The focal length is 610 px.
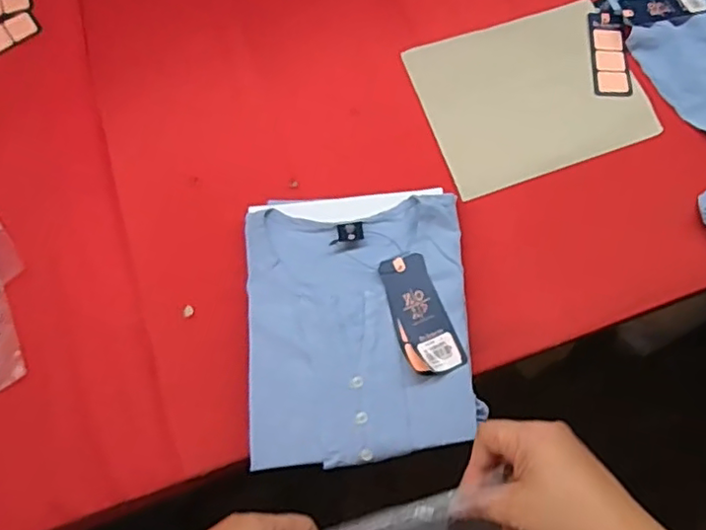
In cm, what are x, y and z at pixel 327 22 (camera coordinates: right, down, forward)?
(-2.8, -30.3, 74.1)

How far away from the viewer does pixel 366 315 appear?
23.52 inches

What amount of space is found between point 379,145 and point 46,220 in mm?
364

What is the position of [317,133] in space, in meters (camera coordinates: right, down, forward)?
(-0.038, -0.154, 0.702)

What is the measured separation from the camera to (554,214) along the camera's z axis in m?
0.64

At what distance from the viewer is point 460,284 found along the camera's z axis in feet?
1.97

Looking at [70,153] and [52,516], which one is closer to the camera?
[52,516]

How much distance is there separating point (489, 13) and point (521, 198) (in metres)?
0.27

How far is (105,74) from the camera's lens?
0.75 meters

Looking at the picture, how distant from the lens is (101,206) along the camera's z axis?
694mm

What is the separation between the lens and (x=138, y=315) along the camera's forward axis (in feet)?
2.15

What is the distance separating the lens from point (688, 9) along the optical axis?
0.68 m

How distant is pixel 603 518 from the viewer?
385mm

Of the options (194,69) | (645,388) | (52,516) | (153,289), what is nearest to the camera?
(52,516)

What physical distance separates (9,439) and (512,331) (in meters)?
0.49

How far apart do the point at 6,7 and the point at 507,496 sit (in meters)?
0.81

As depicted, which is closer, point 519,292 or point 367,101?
point 519,292

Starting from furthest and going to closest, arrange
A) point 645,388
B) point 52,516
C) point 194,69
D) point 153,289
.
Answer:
1. point 645,388
2. point 194,69
3. point 153,289
4. point 52,516

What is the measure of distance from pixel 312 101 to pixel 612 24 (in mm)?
387

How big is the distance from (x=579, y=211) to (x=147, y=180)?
478 mm

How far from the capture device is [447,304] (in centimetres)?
59.4

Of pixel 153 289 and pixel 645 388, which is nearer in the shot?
pixel 153 289

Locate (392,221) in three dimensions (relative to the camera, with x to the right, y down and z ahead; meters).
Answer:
(0.044, -0.047, 0.627)
